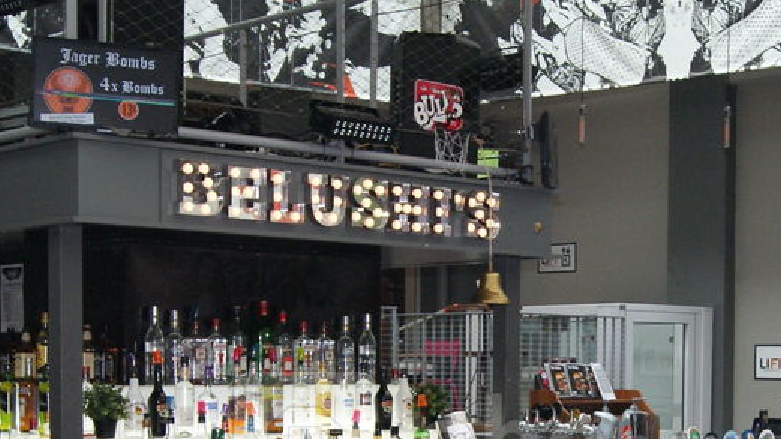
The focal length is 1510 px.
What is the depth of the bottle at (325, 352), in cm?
643.0
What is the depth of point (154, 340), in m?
5.81
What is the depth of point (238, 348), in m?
6.45
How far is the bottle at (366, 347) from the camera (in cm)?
655.0
